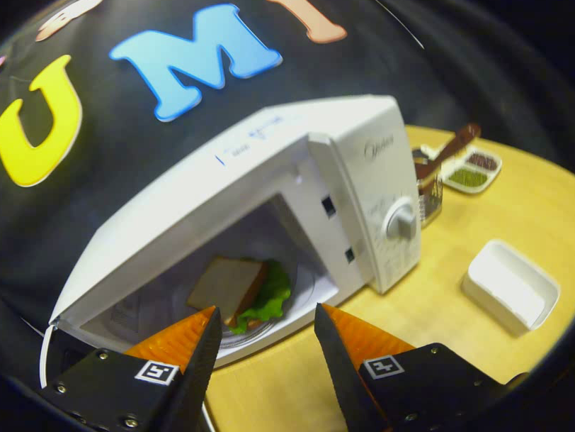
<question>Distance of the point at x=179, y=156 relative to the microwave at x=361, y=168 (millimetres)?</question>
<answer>410 mm</answer>
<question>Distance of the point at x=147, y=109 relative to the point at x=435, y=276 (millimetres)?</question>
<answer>610 mm</answer>
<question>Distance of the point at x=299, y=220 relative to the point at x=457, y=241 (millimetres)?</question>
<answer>273 mm</answer>
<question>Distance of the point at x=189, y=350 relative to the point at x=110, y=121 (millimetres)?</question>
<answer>494 mm</answer>
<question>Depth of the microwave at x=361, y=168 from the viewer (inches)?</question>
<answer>5.7 in</answer>
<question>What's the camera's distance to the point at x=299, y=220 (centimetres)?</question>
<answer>18.1 cm</answer>
